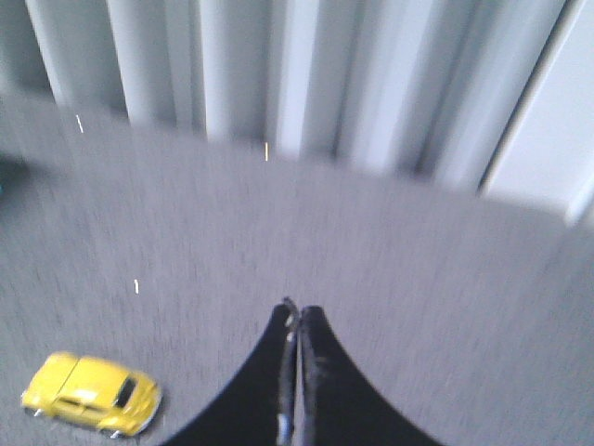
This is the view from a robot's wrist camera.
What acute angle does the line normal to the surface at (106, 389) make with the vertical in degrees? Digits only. 3
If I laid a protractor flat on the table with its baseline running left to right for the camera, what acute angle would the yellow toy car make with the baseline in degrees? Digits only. 12
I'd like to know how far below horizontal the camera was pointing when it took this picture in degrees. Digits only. 44
